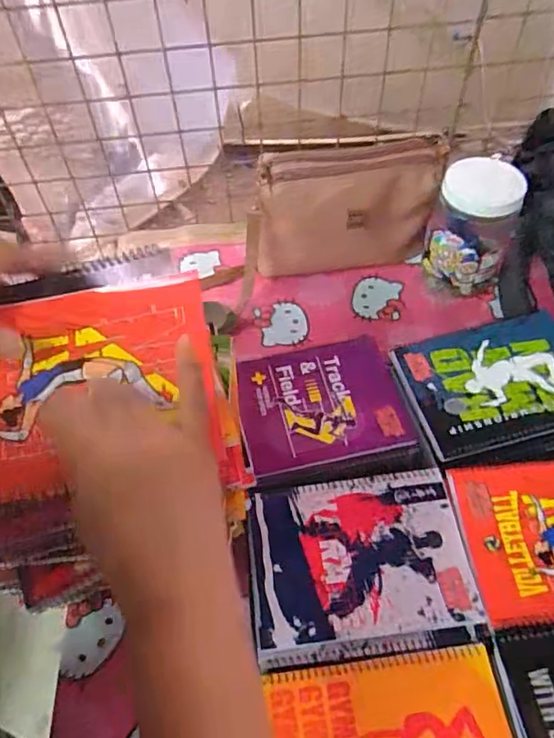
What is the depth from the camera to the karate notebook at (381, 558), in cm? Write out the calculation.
Edges: (251, 595), (470, 562)
Real size across the view ≈ 21.0 cm
Size in pixels = √((470 - 251)² + (595 - 562)²) = 221 px
Focal length ≈ 560 px
Depth = focal length · real size / size in pixels = 560 · 21.0 / 221 = 53.2 cm
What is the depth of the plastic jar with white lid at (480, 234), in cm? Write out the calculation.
Edges: (495, 157), (454, 295)
Real size across the view ≈ 19.3 cm
Size in pixels = √((495 - 454)² + (295 - 157)²) = 144 px
Depth = focal length · real size / size in pixels = 560 · 19.3 / 144 = 75.1 cm
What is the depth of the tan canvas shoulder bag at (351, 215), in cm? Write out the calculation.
Edges: (256, 211), (438, 191)
Real size across the view ≈ 25.1 cm
Size in pixels = √((438 - 256)² + (211 - 191)²) = 183 px
Depth = focal length · real size / size in pixels = 560 · 25.1 / 183 = 76.8 cm
